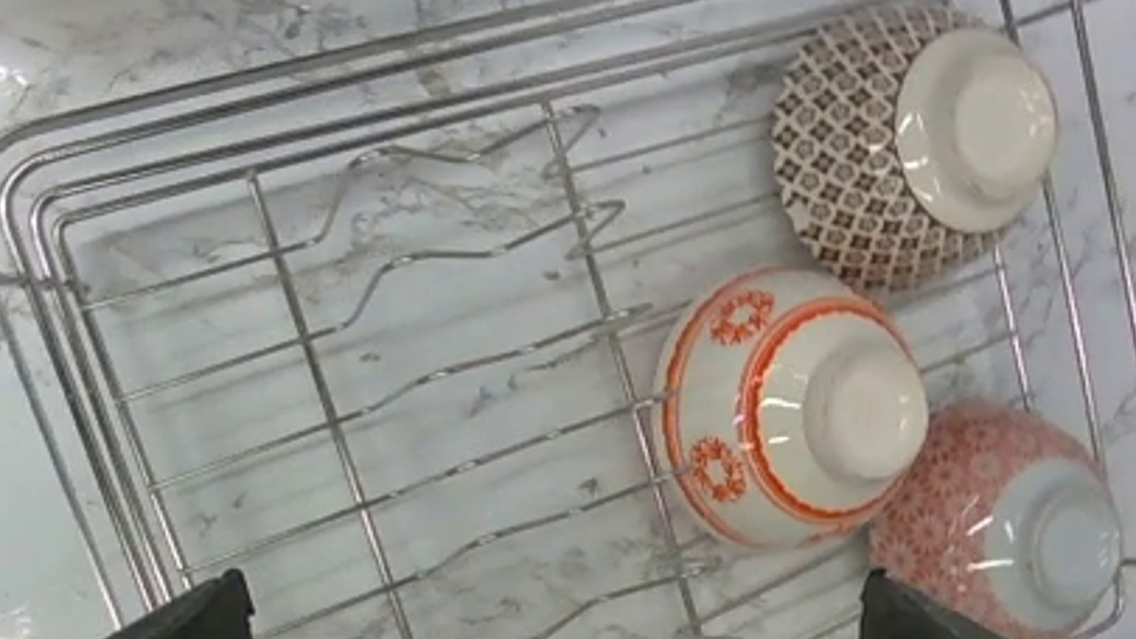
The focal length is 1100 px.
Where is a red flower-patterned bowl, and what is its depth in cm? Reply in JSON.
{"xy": [789, 413], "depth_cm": 38.4}
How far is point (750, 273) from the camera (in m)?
0.421
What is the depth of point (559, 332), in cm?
43.0
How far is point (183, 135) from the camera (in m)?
0.372
